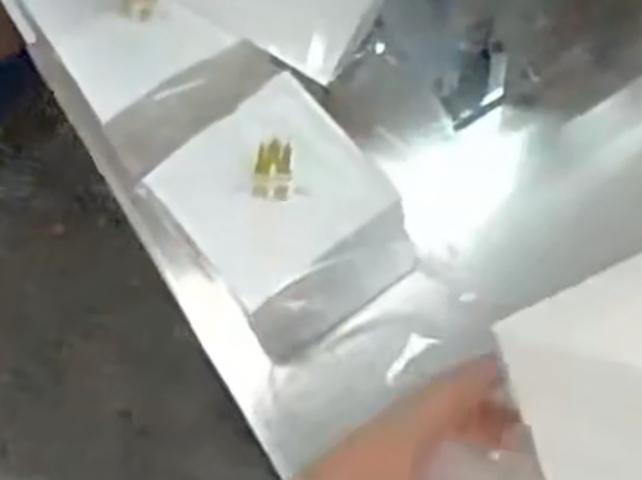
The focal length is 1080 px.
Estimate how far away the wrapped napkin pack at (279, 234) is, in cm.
67.2
